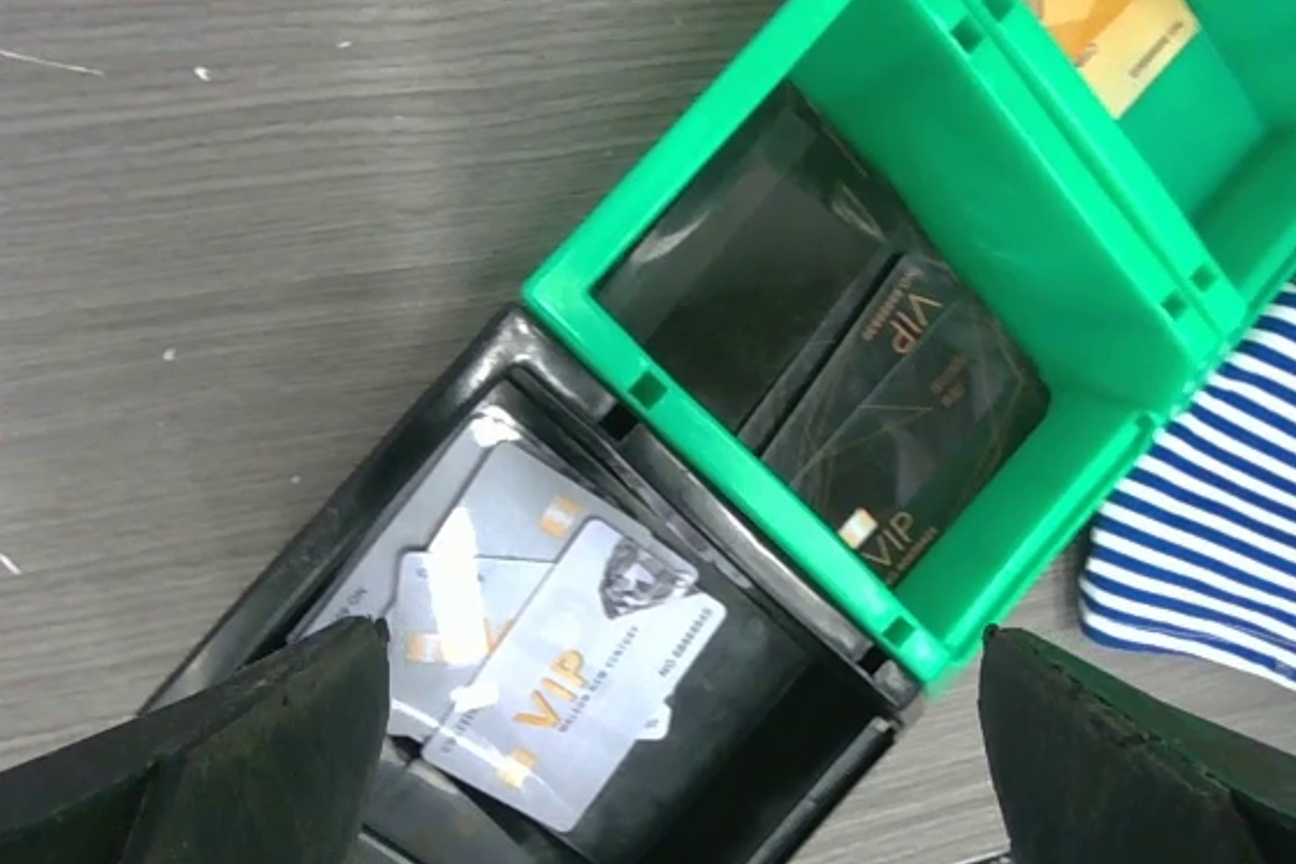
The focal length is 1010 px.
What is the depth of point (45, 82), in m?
0.25
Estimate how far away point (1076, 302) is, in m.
0.28
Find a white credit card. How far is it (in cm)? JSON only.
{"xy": [564, 698], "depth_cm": 30.1}
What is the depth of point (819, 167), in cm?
29.0
